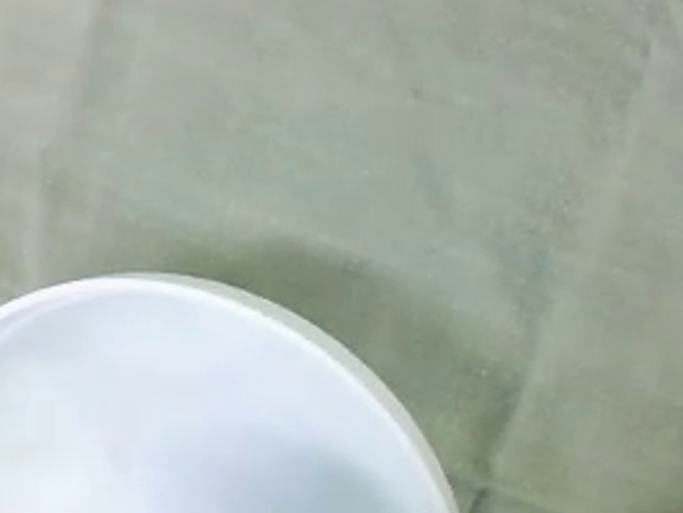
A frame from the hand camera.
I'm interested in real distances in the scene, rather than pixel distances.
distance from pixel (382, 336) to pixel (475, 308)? About 2.1cm.
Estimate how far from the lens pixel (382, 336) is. About 19.5cm.
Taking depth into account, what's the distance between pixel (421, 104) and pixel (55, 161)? About 8.4cm.
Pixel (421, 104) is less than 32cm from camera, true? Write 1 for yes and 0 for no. 1
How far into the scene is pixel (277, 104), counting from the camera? About 19.4cm.
